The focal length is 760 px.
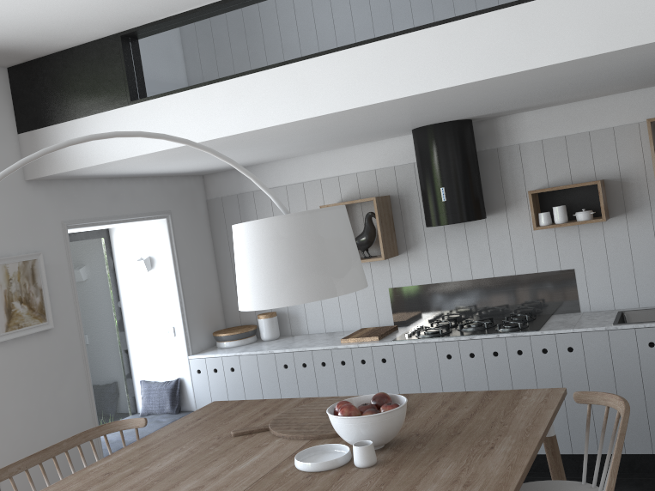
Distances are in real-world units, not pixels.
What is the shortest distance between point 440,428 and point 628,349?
197cm

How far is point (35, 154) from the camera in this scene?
89.3 inches

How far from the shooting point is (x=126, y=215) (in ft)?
17.7

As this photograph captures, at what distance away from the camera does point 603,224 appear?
5.02 m

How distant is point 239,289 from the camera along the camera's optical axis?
2.54 m

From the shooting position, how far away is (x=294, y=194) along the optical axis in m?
5.96

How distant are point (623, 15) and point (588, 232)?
2.20 m

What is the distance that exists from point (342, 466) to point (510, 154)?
3090mm

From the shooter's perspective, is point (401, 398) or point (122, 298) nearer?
point (401, 398)

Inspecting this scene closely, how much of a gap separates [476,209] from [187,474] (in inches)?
111

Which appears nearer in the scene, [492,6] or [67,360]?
[492,6]

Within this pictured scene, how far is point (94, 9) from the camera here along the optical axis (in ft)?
12.2

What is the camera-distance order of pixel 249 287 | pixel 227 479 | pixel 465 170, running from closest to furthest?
pixel 249 287 → pixel 227 479 → pixel 465 170

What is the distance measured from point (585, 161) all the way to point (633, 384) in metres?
1.48

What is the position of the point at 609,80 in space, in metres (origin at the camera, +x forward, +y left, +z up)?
(4.13, -1.53, 0.90)

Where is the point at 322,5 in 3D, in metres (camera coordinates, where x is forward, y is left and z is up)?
(3.75, 0.03, 1.19)

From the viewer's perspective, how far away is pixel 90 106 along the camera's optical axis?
4326mm

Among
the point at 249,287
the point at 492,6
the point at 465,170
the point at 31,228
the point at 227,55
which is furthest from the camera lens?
the point at 465,170

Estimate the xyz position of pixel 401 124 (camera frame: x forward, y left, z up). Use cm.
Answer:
(471, -46, 76)

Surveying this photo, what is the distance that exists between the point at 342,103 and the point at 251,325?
2921mm

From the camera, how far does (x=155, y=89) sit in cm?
422

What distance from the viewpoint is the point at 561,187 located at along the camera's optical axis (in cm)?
488
